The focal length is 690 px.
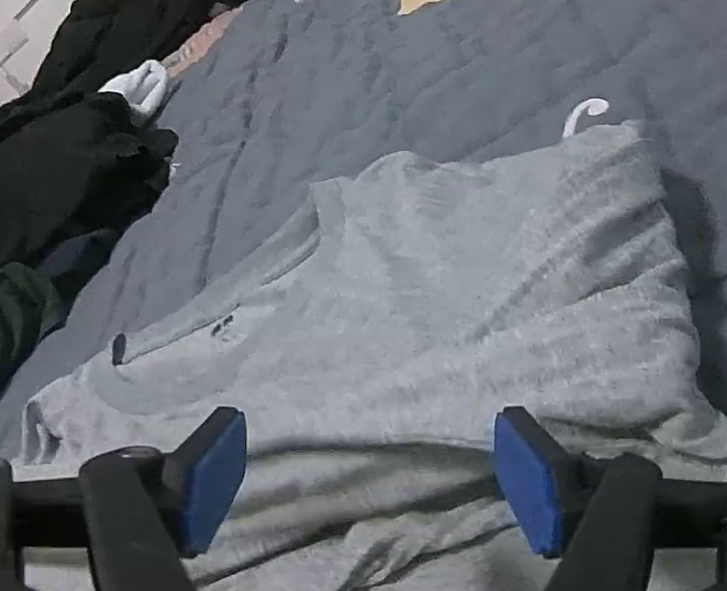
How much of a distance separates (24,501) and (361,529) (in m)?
0.158

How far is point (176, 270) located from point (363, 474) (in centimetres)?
31.4

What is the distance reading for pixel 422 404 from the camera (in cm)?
21.2

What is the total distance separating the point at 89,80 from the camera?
1.173 meters

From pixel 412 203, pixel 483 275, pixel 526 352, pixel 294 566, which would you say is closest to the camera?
pixel 526 352

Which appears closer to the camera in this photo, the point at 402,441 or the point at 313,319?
the point at 402,441

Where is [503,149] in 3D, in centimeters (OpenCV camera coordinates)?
(7.2, -7.5, 34.9)

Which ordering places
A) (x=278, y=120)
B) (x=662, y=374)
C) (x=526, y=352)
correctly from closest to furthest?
(x=662, y=374) → (x=526, y=352) → (x=278, y=120)

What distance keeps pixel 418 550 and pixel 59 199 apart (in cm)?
55.1

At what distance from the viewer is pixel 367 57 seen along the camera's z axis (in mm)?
568

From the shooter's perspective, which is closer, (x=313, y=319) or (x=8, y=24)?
(x=313, y=319)

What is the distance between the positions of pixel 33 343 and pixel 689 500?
0.623 meters

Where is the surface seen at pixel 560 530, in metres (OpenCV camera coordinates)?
(0.026, 0.032, 0.087)

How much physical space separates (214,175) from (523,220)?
378 millimetres

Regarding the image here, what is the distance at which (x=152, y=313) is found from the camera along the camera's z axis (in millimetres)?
470

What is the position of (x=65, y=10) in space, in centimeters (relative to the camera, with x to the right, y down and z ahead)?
(-73.4, -68.9, 149.5)

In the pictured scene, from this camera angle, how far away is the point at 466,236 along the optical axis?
0.299 metres

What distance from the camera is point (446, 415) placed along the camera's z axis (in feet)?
0.658

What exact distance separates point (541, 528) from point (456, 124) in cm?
33.5

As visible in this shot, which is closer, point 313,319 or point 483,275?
point 483,275

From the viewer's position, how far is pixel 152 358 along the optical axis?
403 mm

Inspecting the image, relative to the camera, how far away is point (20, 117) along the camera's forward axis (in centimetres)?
71.1

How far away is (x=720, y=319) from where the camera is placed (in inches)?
8.18
